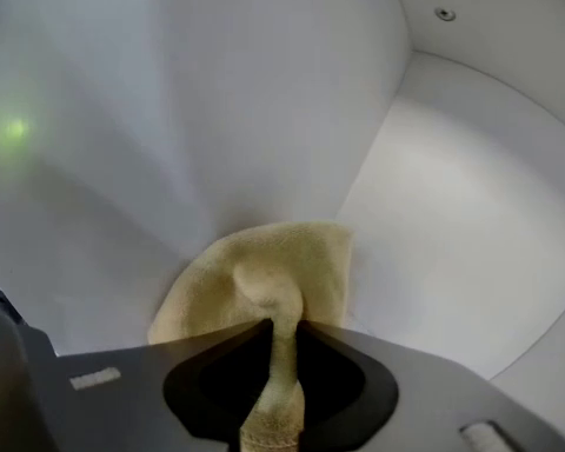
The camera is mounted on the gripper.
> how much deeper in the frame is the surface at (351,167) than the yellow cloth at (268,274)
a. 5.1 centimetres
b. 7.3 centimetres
a
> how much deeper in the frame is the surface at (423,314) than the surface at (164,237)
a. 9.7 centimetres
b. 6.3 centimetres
b
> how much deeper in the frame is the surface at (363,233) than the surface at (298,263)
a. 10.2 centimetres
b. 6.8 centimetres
b
